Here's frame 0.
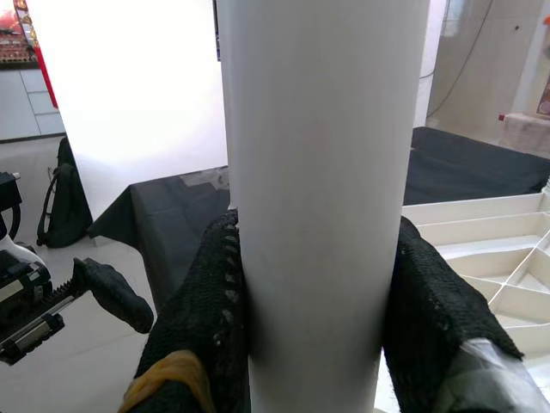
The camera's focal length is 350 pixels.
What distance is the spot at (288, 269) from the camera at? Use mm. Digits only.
61
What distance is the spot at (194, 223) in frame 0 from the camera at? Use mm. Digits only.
512
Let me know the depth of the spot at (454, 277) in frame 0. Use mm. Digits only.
64
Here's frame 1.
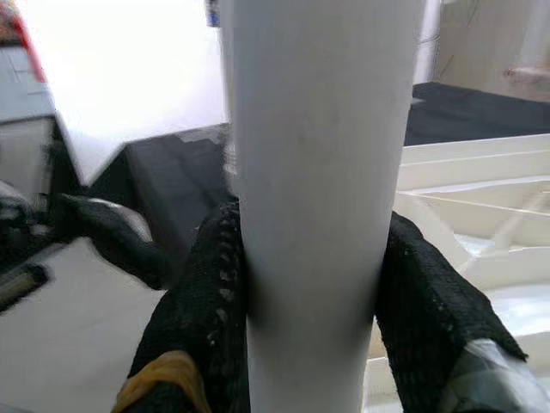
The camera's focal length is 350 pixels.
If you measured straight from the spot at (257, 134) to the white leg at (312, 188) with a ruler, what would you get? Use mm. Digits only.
14
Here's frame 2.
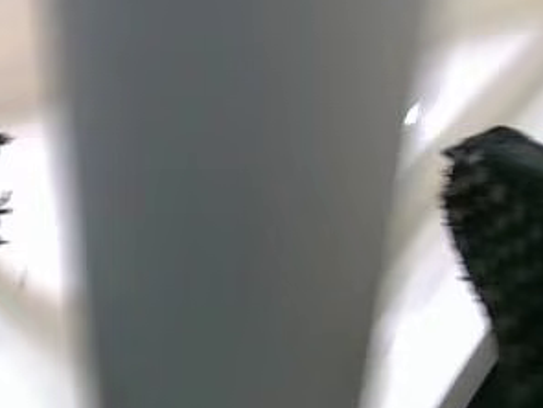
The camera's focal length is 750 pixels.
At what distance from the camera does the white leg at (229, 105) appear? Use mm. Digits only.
65
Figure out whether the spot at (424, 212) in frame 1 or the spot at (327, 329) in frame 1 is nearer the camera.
spot at (327, 329) in frame 1
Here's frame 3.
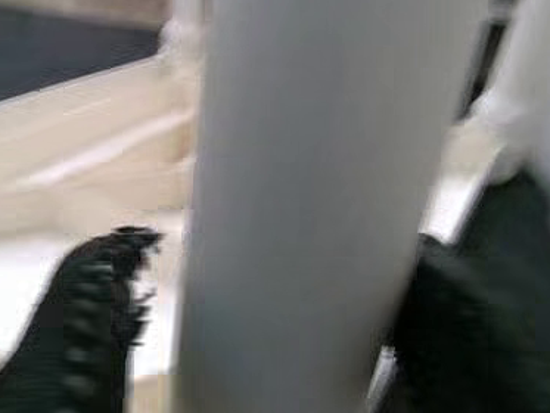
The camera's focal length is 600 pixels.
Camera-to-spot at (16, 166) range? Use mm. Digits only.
373
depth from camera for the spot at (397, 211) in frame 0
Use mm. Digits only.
63
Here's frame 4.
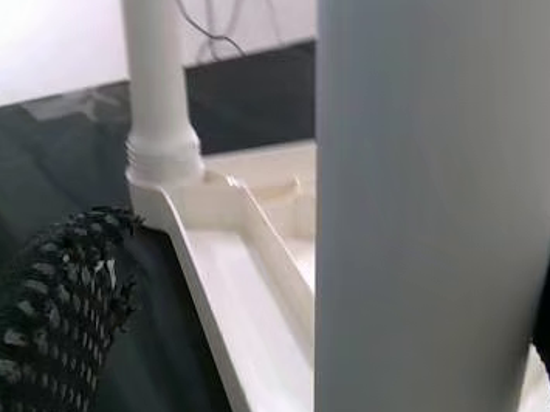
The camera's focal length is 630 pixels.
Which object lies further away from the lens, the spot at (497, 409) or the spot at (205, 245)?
spot at (205, 245)
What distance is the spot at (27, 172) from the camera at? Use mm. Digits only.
515
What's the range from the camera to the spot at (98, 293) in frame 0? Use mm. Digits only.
243
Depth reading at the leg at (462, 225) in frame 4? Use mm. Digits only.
69
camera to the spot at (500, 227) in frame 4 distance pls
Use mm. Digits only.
69
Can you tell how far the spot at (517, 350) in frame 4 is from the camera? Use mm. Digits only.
80
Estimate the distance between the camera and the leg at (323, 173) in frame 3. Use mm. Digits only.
71
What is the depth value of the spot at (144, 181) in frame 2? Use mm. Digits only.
70
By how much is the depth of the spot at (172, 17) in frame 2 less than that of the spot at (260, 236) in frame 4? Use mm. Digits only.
308
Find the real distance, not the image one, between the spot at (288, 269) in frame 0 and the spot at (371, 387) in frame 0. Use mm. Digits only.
41
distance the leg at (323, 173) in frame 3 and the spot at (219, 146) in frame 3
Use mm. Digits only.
14
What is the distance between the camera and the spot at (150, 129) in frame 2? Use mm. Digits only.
67
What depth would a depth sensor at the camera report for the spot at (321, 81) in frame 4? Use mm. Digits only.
74
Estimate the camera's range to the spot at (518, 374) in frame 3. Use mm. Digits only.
66
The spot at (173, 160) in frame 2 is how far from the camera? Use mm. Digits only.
68
